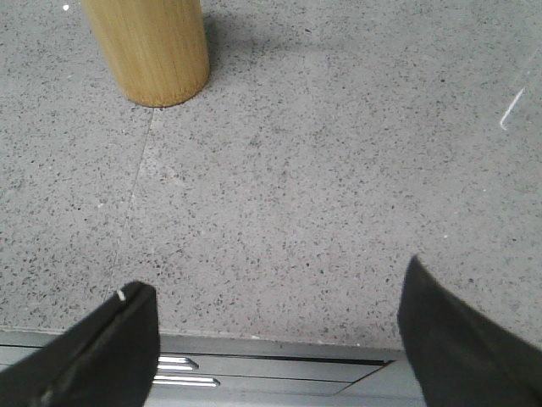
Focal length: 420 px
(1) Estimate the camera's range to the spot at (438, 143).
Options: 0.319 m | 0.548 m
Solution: 0.319 m
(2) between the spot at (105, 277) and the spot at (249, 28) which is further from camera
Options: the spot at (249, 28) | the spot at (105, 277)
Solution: the spot at (249, 28)
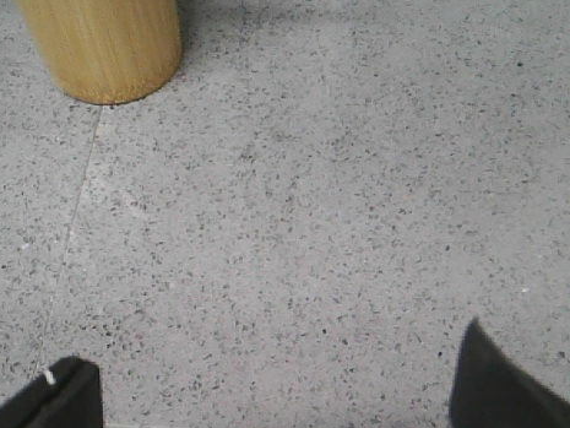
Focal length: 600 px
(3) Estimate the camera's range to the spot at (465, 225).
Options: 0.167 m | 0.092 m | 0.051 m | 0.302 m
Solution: 0.302 m
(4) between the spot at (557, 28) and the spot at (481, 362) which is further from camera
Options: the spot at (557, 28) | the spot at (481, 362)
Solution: the spot at (557, 28)
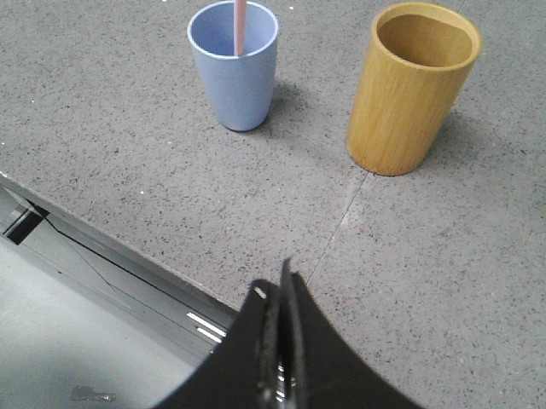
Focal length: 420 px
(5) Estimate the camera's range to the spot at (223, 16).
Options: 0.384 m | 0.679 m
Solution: 0.384 m
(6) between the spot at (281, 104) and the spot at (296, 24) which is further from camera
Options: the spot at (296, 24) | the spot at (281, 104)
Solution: the spot at (296, 24)
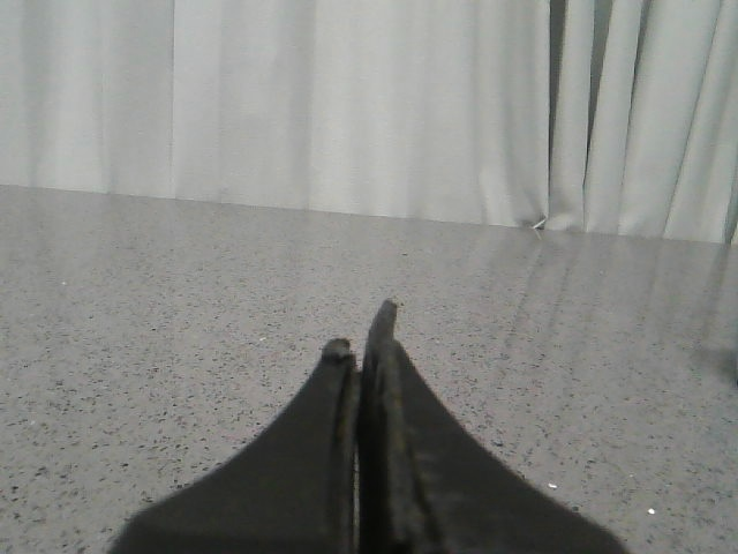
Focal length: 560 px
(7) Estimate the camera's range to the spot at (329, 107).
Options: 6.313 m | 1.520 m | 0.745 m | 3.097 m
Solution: 0.745 m
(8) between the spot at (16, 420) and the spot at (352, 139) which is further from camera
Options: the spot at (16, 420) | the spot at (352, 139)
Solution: the spot at (352, 139)
